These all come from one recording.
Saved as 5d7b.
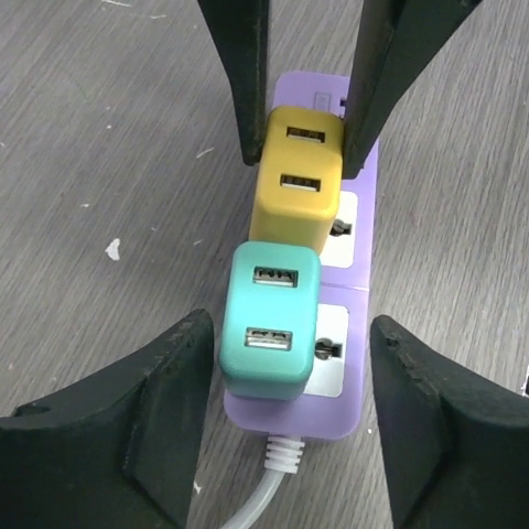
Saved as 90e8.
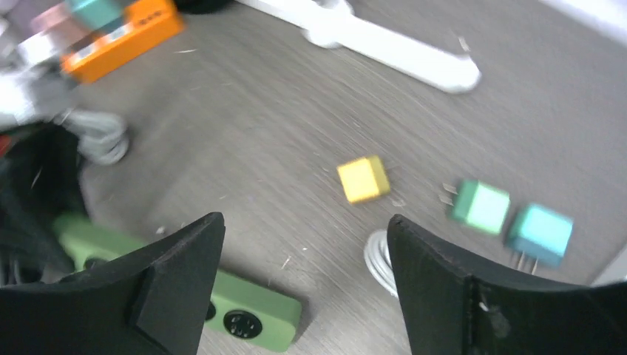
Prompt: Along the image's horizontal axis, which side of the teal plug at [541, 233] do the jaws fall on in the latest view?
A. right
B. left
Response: B

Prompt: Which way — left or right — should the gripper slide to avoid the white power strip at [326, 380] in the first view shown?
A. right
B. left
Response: B

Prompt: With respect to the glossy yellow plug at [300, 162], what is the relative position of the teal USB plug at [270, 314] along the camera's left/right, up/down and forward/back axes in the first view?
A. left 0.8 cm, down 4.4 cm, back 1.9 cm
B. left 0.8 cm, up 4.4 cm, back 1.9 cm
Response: A

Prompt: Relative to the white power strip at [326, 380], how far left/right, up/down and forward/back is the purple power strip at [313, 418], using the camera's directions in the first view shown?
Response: Left 0.5 cm, down 1.1 cm, back 0.5 cm

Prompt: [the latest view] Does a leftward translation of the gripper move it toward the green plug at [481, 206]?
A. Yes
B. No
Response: B

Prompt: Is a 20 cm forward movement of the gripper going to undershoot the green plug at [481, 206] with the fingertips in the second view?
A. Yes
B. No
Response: B

